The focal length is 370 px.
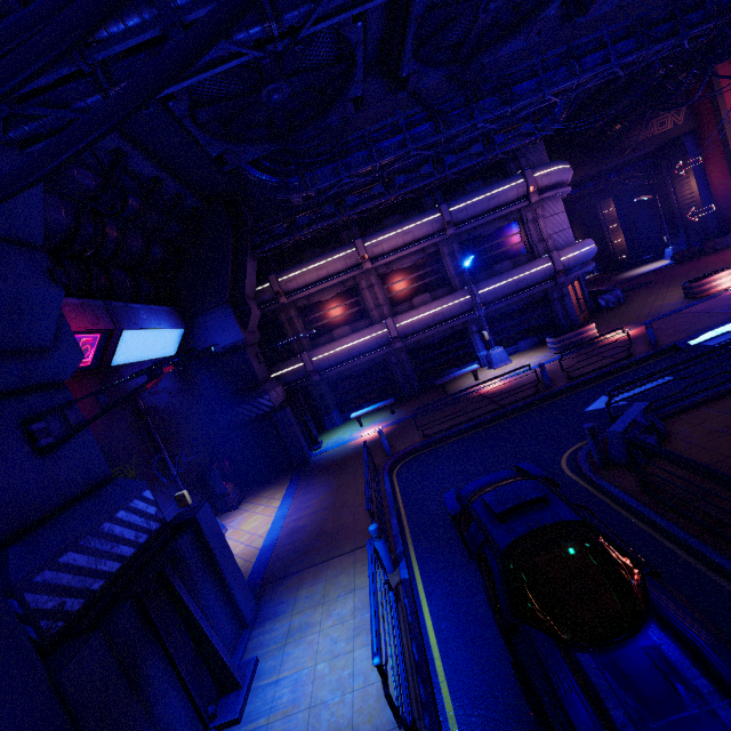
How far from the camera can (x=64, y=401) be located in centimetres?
652

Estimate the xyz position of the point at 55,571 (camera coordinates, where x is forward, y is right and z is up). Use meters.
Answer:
(5.03, -4.27, -2.84)

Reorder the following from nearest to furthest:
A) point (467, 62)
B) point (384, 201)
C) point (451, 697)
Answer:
point (451, 697) → point (467, 62) → point (384, 201)

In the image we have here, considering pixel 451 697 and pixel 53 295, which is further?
pixel 53 295

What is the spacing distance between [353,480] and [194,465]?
22.3ft

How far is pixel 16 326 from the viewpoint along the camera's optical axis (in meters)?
5.59

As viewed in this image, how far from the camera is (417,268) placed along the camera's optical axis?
2127 centimetres

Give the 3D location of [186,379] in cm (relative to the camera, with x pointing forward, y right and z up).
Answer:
(1702, -832, -66)

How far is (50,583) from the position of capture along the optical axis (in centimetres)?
491

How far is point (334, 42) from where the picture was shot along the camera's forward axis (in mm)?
9531

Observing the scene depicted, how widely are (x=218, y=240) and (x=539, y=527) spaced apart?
16404 mm

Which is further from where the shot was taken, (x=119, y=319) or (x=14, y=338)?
(x=119, y=319)

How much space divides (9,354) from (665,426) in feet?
43.8

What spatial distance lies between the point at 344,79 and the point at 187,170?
22.0 ft

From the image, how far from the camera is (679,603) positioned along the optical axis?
4.01 m

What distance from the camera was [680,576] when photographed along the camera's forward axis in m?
5.52

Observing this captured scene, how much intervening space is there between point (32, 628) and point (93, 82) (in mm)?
7271

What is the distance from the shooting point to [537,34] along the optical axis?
38.4ft

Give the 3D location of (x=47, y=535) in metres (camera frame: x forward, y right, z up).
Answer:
(5.24, -4.56, -2.43)

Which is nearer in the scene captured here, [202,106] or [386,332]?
[202,106]

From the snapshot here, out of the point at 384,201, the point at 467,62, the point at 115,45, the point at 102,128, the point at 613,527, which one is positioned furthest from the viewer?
the point at 384,201

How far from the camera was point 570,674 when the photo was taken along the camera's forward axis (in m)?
3.67

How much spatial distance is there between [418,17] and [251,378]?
46.6 ft
